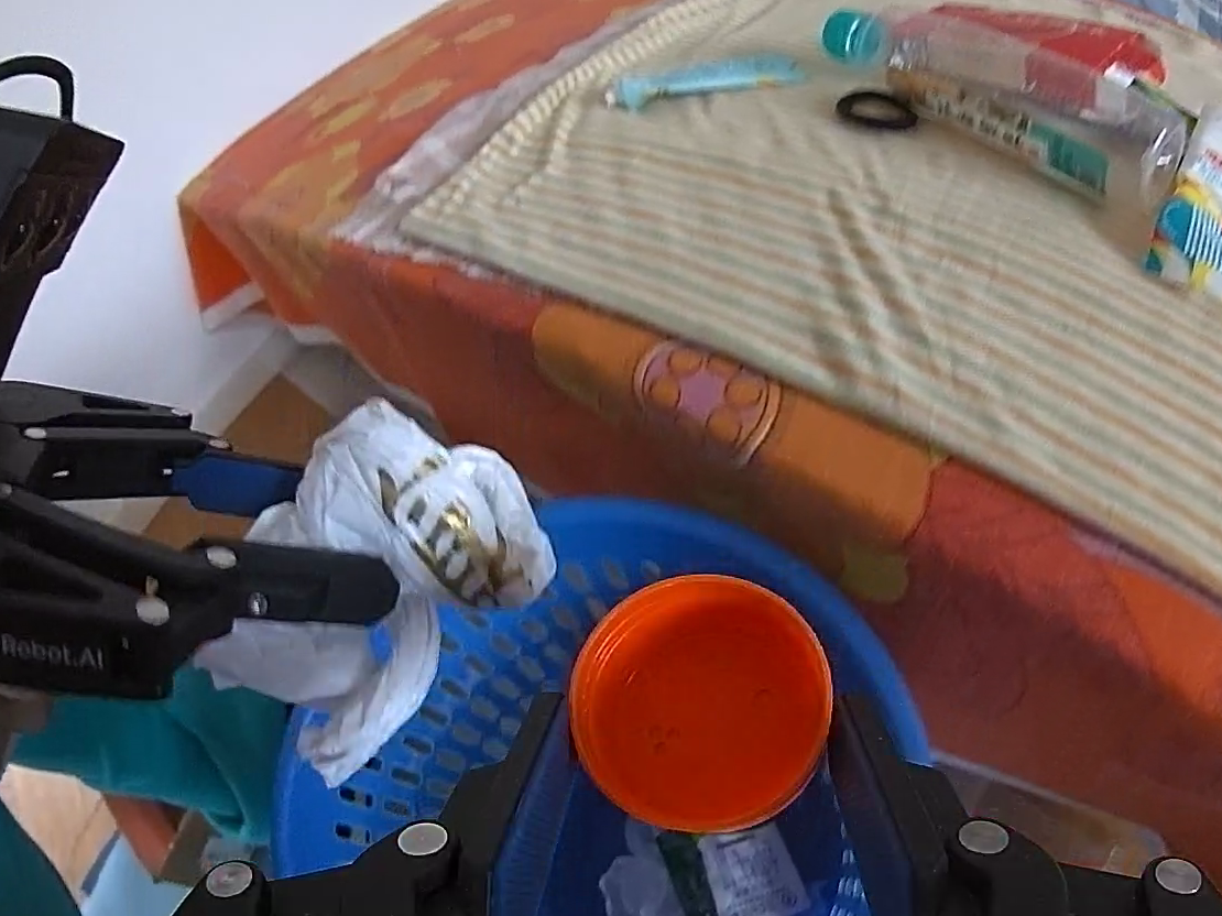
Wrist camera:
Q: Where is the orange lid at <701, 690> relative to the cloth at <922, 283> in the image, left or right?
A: left
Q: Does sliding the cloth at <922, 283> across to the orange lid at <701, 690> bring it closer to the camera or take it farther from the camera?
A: closer
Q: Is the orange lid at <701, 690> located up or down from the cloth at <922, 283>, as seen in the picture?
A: down
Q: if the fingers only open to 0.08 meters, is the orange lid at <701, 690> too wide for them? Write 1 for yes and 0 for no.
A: 0
